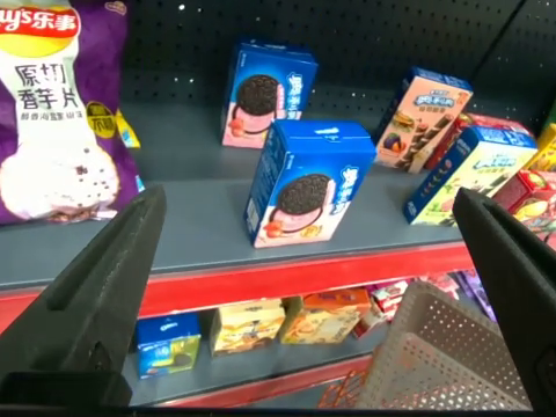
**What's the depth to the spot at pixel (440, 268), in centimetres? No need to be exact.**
Looks like 52 centimetres.

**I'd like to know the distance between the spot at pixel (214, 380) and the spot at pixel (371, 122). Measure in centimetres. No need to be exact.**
Approximately 57 centimetres.

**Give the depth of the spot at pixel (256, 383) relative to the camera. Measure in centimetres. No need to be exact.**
The depth is 75 centimetres.

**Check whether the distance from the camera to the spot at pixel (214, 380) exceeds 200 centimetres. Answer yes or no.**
no

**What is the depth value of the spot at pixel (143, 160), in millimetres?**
Around 476 millimetres.

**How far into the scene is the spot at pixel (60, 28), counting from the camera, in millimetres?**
Around 311 millimetres.

